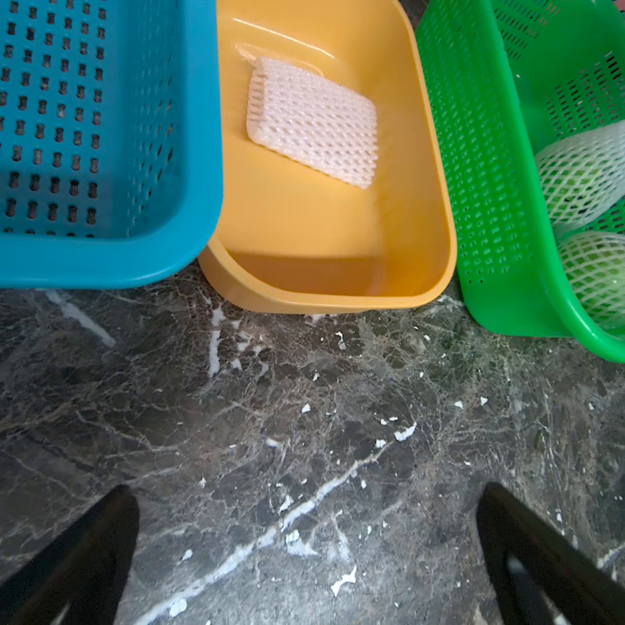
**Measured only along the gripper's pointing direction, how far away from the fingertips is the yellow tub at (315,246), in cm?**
Approximately 18.1 centimeters.

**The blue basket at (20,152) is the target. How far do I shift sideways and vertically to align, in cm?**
Just 15.5 centimeters to the left and 7.0 centimeters up.

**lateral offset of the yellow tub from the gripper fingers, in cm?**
Roughly 0.8 centimeters to the right for the yellow tub.

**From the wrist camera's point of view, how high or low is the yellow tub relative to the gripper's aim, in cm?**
Just 0.8 centimeters up.

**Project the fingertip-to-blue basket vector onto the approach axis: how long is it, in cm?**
Still 14.3 centimeters.

